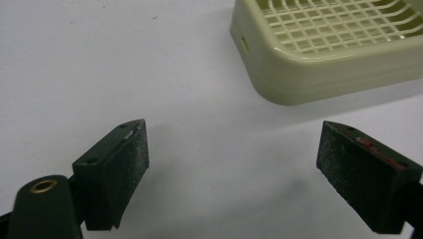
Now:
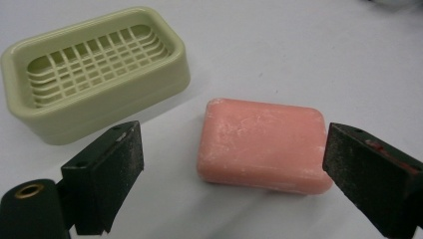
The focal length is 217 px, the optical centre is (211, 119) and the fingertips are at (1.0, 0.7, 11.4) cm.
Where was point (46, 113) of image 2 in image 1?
[310, 62]
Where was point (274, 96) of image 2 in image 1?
out of view
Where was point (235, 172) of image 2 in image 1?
out of view
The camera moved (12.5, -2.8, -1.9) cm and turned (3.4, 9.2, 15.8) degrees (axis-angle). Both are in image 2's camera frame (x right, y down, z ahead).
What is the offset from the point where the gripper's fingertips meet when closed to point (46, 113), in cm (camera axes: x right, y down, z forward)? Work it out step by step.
Match in image 1: (310, 62)
Lens distortion: small
With the camera's turn undone = (310, 62) rotated by (-3.4, -9.2, -15.8) degrees = (254, 60)
Shift in x = 254 - 46 = 208 px
Pixels from centre = 254 - 211 = 43 px
Depth = (focal length * move right - pixels from centre * move ahead) / shift = (217 * 12.5 - 43 * (-1.9)) / 208 = (2712.5 - (-81.7)) / 208 = 2794.2 / 208 = 13.4 cm
Right of the camera = (x - centre x) * depth / focal length = (46 - 211) * 13.4 / 217 = -10.2 cm
Down from the camera = (y - centre y) * depth / focal length = (113 - 119) * 13.4 / 217 = -0.4 cm
From the fingertips = (right, down, depth) - fingertips = (-10.2, -0.4, 13.4) - (1.0, 0.7, 11.4) = (-11.2, -1.1, 2.0) cm
Would closing now pinch that exact spot? no
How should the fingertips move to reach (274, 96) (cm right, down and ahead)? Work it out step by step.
Match in image 1: out of view, so can't triangulate
Depth by eye ≈ 18.0 cm
Right of the camera = (x - centre x) * depth / focal length = (274 - 211) * 18.0 / 217 = 5.2 cm
Down from the camera = (y - centre y) * depth / focal length = (96 - 119) * 18.0 / 217 = -1.9 cm
From the fingertips = (right, down, depth) - fingertips = (5.2, -1.9, 18.0) - (1.0, 0.7, 11.4) = (4.2, -2.6, 6.6) cm
Would closing now pinch that exact spot? no
